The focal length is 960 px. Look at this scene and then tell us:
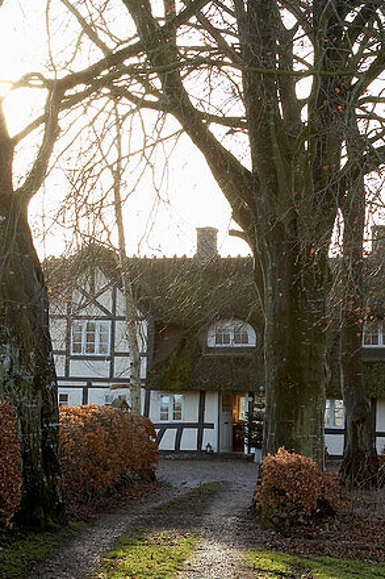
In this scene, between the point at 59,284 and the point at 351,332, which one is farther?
the point at 351,332

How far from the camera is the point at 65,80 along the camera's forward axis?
38.8ft

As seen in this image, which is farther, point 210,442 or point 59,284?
point 210,442

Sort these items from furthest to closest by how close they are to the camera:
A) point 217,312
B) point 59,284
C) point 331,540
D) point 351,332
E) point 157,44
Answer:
1. point 217,312
2. point 351,332
3. point 59,284
4. point 331,540
5. point 157,44

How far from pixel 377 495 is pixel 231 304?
16.9 meters

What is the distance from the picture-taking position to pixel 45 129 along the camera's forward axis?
11.4 metres

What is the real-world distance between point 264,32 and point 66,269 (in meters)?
6.15

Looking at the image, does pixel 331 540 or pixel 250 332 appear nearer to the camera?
pixel 331 540

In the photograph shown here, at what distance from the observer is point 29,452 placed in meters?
12.4

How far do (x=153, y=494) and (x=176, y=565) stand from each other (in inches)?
362

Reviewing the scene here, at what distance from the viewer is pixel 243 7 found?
12.3 meters

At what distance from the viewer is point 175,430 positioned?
34.8m

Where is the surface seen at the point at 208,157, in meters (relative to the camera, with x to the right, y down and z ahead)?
(0.27, -2.11, 15.57)

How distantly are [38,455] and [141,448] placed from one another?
29.6 ft

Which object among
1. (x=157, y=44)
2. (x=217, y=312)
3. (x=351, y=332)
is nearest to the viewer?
(x=157, y=44)

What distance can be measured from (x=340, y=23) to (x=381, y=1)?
1224 mm

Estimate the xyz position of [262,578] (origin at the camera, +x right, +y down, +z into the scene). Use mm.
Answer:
(742, 3094, 10070)

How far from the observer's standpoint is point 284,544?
1254cm

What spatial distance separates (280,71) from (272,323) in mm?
5583

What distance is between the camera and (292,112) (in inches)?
607

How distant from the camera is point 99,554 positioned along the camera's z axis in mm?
11403

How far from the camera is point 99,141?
12.1m

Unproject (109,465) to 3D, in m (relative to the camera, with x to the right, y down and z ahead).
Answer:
(-1.52, 3.28, 17.92)
